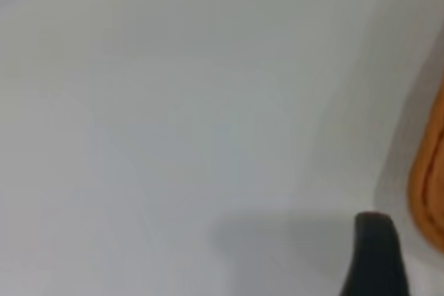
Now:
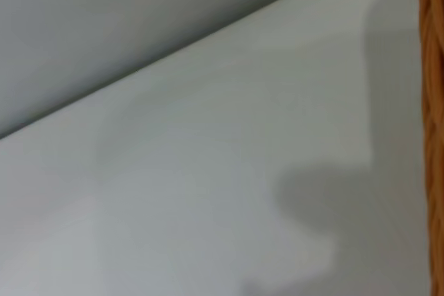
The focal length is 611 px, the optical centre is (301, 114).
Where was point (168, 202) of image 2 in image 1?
out of view
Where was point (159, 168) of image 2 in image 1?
out of view
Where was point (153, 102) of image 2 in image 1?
out of view
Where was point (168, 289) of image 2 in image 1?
out of view
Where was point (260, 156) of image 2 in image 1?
out of view
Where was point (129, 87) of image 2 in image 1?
out of view
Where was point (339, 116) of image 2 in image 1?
out of view
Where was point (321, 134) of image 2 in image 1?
out of view
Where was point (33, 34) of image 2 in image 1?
out of view
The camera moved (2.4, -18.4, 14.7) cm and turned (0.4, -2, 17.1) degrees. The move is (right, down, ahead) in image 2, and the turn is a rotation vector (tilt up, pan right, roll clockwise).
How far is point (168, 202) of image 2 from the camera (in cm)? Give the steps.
Match in image 1: out of view, so can't triangulate
Estimated depth: about 34.0 cm
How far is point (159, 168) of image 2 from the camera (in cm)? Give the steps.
Match in image 1: out of view, so can't triangulate
Estimated depth: about 34.6 cm
